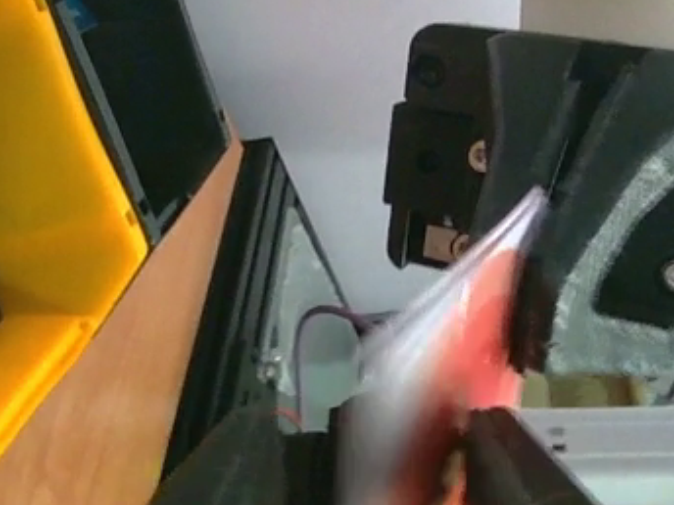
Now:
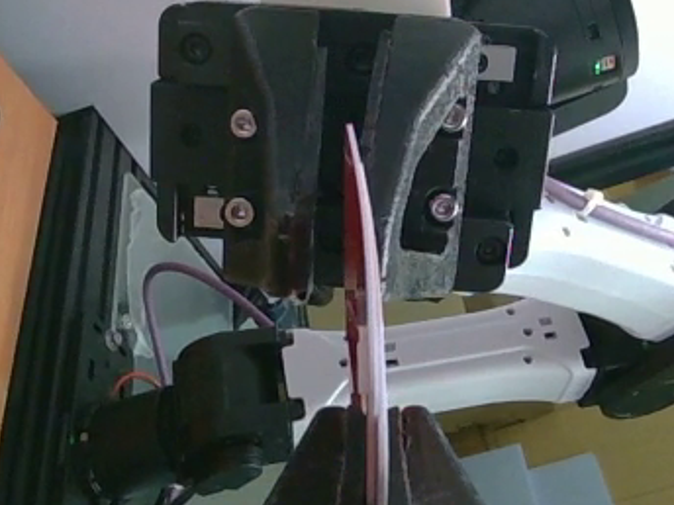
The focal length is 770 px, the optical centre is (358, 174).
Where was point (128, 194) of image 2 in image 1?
[289, 229]
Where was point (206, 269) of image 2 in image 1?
[343, 314]
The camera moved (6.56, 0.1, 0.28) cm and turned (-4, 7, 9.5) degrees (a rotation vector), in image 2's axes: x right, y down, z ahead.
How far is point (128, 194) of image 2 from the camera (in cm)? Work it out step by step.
Same point in image 1: (289, 229)
Lens distortion: small
Corrected for the turn = (289, 229) rotated by (4, -7, -9.5) degrees = (199, 194)
Parallax in x = 199 - 128 = 71 px
Pixels from centre = 199 - 358 = -159 px
Depth = (focal length * move right - pixels from centre * move ahead) / parallax = (770 * 6.56 - (-159) * 0.28) / 71 = (5051.2 - (-44.52)) / 71 = 5095.72 / 71 = 71.8 cm
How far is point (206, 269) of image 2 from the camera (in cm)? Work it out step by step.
Same point in image 1: (343, 314)
Lens distortion: small
Corrected for the turn = (343, 314) rotated by (4, -7, -9.5) degrees = (268, 268)
Parallax in x = 268 - 206 = 62 px
Pixels from centre = 268 - 358 = -90 px
Depth = (focal length * move right - pixels from centre * move ahead) / parallax = (770 * 6.56 - (-90) * 0.28) / 62 = (5051.2 - (-25.2)) / 62 = 5076.4 / 62 = 81.9 cm
